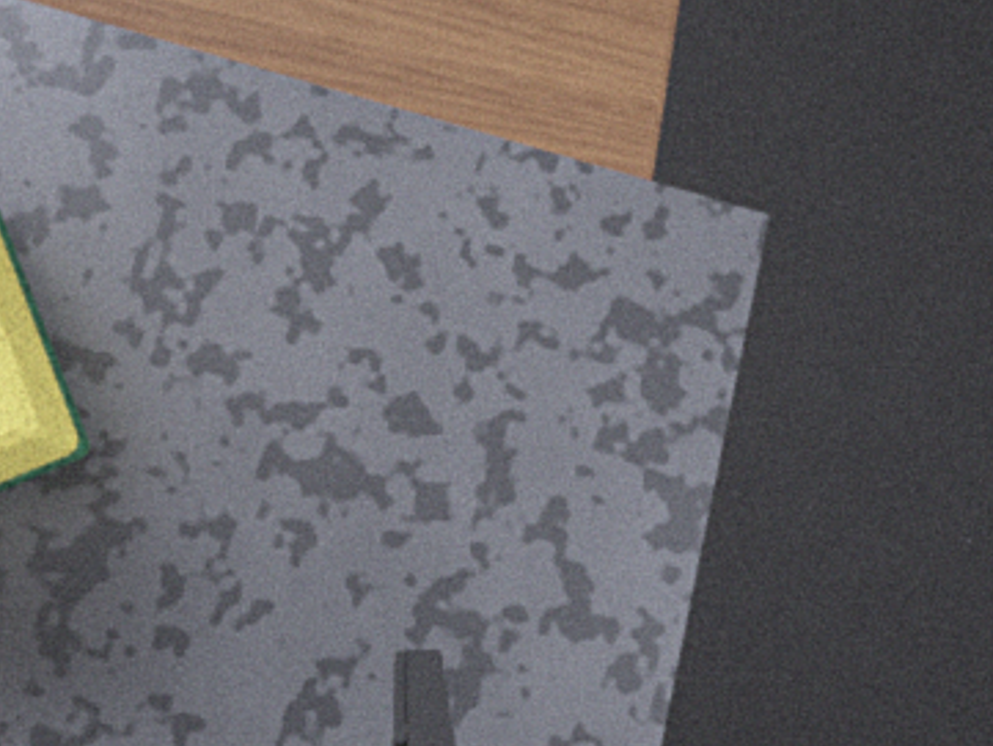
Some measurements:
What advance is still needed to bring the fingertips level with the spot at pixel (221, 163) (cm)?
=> ~8.6 centimeters
